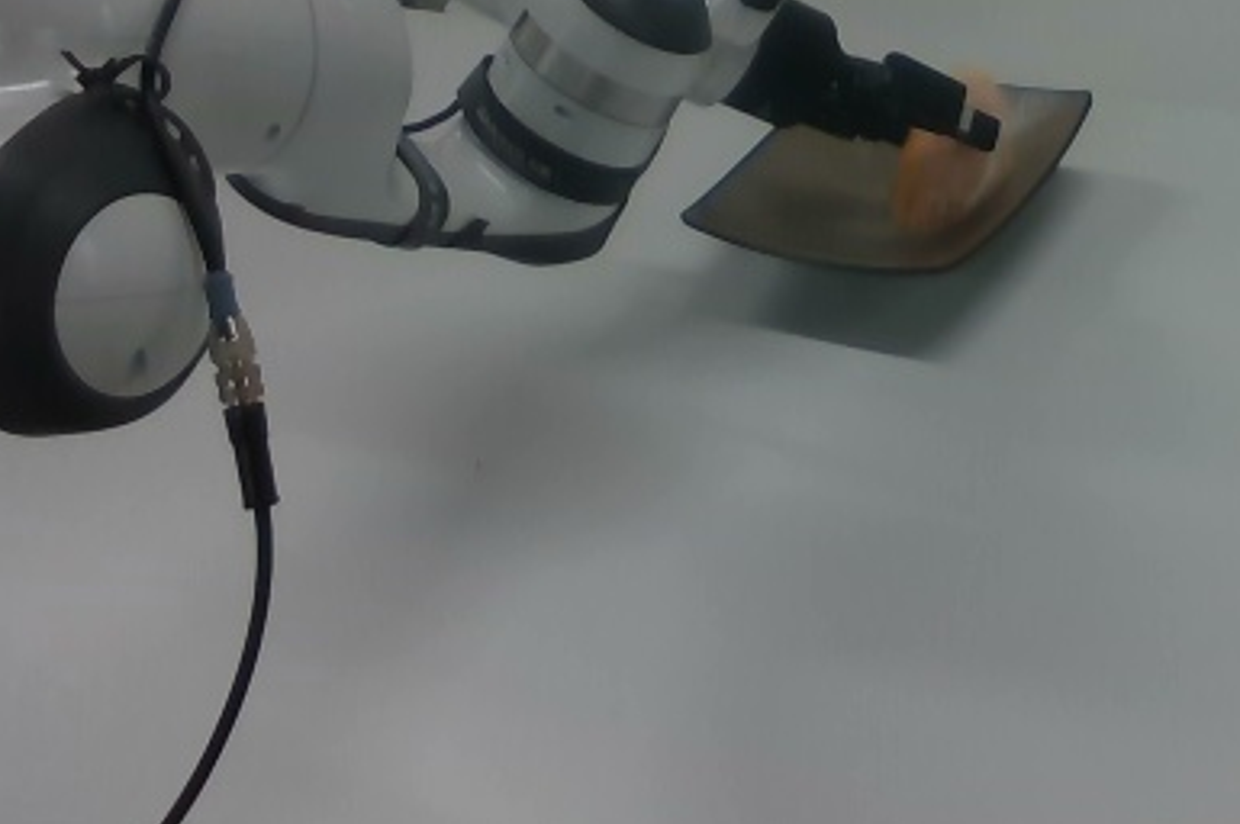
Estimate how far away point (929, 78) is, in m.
1.148
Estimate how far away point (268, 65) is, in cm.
75.8
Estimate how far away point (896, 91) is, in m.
1.134
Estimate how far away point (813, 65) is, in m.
1.140
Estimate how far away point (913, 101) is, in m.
1.141
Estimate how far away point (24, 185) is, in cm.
62.9
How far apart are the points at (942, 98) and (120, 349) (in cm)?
61.3
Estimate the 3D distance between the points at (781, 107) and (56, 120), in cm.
53.3
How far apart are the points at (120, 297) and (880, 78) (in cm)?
56.8
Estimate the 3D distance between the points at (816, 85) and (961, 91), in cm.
8.8
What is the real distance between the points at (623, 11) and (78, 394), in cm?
39.8
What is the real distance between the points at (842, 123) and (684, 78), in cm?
21.4
